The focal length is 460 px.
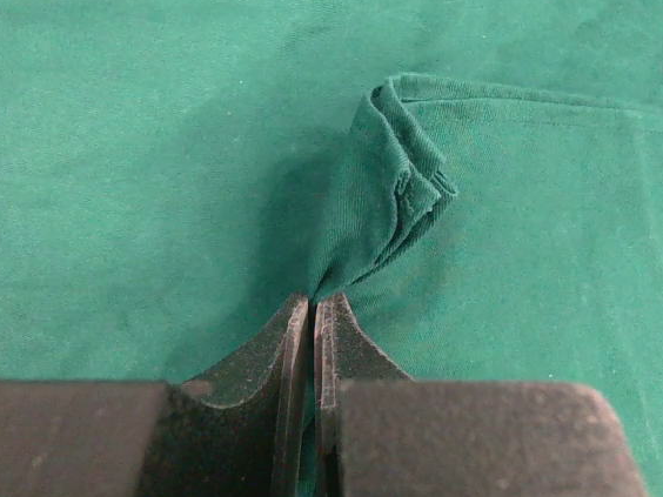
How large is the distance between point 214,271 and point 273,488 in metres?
0.121

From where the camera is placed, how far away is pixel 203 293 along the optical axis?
0.580 feet

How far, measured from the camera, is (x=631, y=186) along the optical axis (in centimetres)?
24.2

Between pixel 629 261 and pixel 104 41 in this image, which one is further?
pixel 629 261

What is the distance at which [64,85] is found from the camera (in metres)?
0.160

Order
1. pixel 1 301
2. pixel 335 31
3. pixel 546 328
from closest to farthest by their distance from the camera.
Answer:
pixel 1 301 < pixel 335 31 < pixel 546 328

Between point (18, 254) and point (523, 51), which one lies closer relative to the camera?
point (18, 254)

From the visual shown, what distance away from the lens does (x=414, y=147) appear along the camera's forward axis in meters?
0.131

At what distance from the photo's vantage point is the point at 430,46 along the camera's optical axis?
8.13 inches

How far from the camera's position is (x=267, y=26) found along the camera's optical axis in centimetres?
18.2

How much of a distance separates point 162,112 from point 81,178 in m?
0.037

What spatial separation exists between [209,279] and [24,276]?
62 mm

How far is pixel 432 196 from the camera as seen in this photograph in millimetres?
129

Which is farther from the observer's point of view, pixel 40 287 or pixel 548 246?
pixel 548 246

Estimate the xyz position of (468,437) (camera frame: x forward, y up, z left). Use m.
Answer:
(0.031, -0.013, -0.009)

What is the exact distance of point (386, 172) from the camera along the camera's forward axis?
131 millimetres

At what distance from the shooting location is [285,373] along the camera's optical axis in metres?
0.082

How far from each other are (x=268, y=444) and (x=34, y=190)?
0.150m

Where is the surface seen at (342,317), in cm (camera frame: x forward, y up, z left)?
(11.6, -1.7, -0.3)

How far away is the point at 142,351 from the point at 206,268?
0.038 meters

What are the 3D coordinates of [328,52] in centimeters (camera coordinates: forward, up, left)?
(19.1, 8.2, 0.1)

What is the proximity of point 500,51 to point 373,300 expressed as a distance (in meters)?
0.137

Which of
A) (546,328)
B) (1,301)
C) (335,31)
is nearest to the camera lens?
(1,301)
